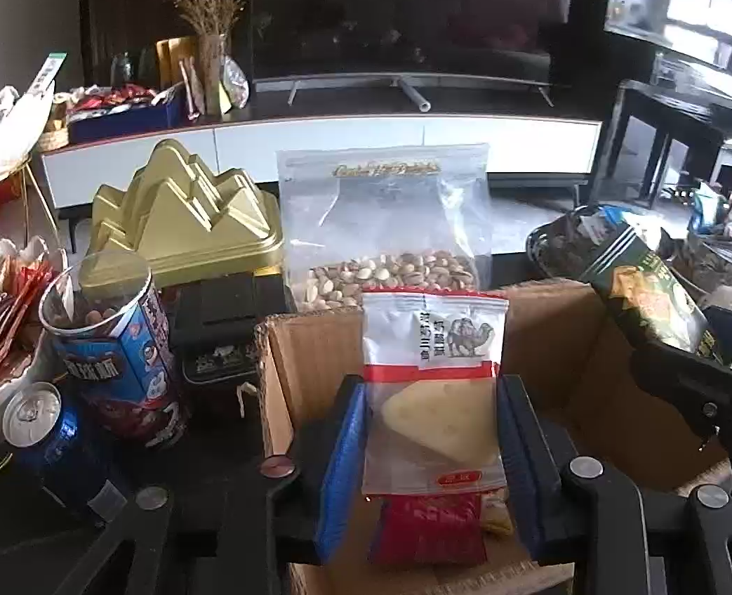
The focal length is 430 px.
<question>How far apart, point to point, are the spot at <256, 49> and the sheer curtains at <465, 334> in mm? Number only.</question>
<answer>No sheer curtains in this image</answer>
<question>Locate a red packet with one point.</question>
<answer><427, 531></answer>
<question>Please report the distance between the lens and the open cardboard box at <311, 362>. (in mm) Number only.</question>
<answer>245</answer>
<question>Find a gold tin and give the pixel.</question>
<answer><184, 222></answer>
